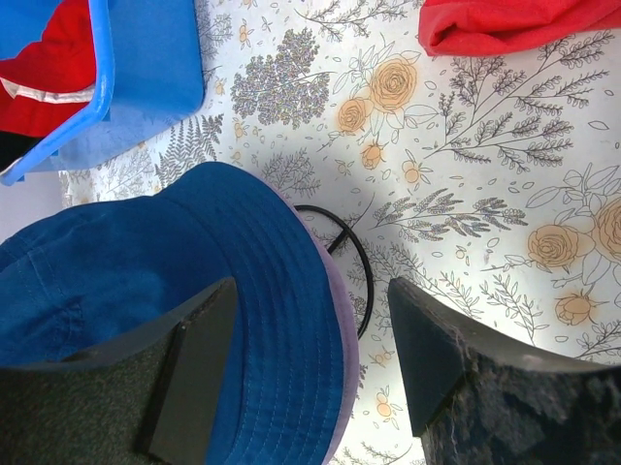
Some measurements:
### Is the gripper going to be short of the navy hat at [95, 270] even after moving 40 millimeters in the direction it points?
No.

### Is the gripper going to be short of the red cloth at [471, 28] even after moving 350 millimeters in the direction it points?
No.

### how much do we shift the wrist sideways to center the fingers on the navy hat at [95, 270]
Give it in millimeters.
Left: 102 millimeters.

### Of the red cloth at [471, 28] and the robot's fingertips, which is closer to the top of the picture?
The red cloth at [471, 28].

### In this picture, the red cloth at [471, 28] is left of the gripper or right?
Right.

